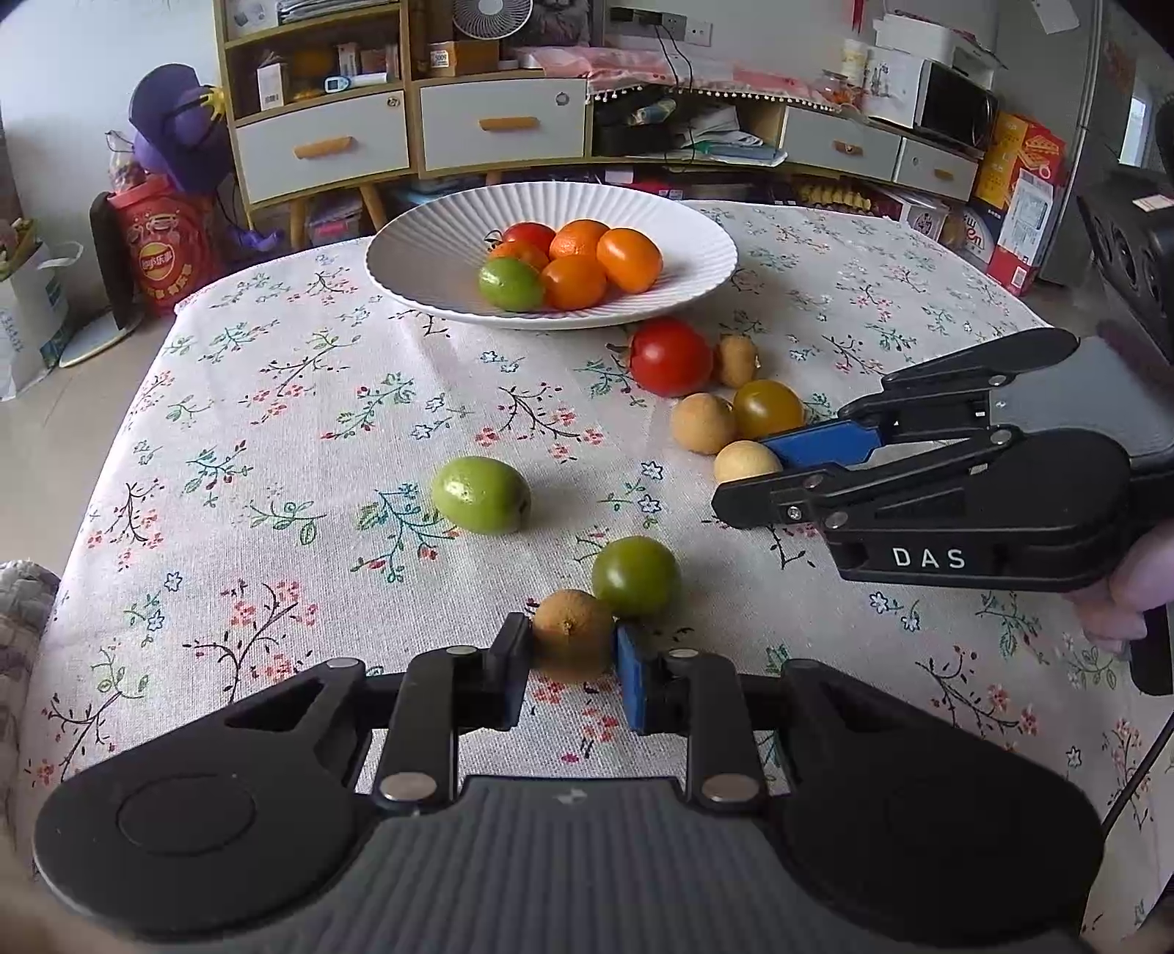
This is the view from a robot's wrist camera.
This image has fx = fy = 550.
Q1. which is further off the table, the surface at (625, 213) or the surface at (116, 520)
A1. the surface at (625, 213)

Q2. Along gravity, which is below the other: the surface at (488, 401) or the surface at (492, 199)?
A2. the surface at (488, 401)

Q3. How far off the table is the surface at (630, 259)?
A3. about 4.1 centimeters

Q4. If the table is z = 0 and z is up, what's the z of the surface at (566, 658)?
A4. about 1.8 centimeters

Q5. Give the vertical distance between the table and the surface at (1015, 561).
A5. about 8.0 centimeters

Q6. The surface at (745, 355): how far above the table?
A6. about 1.9 centimeters

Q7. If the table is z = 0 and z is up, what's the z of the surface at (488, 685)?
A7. about 5.2 centimeters

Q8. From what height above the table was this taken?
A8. about 15.7 centimeters

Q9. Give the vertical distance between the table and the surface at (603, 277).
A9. about 3.0 centimeters

